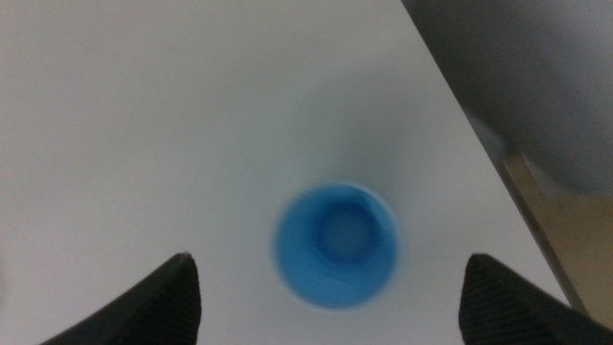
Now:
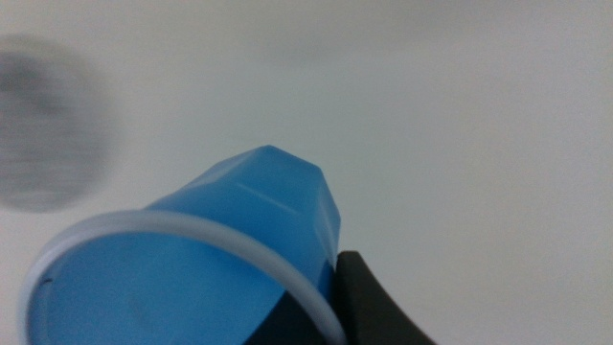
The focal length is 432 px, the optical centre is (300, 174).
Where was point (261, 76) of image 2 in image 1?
[82, 205]
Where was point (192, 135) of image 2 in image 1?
[49, 261]
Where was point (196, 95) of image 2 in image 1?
[45, 233]
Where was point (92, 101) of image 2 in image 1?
out of view
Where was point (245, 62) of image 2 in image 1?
[70, 200]
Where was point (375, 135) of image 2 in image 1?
[166, 217]
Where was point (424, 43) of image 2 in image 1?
[175, 146]
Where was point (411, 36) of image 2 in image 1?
[165, 145]
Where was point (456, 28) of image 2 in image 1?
[191, 130]
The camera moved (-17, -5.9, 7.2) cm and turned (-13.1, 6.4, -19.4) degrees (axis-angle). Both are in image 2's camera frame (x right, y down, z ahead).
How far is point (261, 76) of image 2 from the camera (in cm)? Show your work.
In image 1: (82, 205)
Lens distortion: small
Corrected for the turn = (82, 205) rotated by (13.1, -6.4, 19.4) degrees = (30, 15)
Shift in x = 30 - 261 = -231 px
Pixels from centre = 30 - 300 = -270 px
Depth = (focal length * move right - pixels from centre * move ahead) / shift = (432 * (-17) - (-270) * 7.2) / (-231) = (-7344 - (-1944)) / (-231) = -5400 / (-231) = 23.4 cm
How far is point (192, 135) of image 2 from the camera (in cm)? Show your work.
In image 1: (49, 261)
Lens distortion: small
Corrected for the turn = (49, 261) rotated by (13.1, -6.4, 19.4) degrees = (-20, 62)
Shift in x = -20 - 192 = -212 px
Pixels from centre = -20 - 300 = -320 px
Depth = (focal length * move right - pixels from centre * move ahead) / shift = (432 * (-17) - (-320) * 7.2) / (-212) = (-7344 - (-2304)) / (-212) = -5040 / (-212) = 23.8 cm
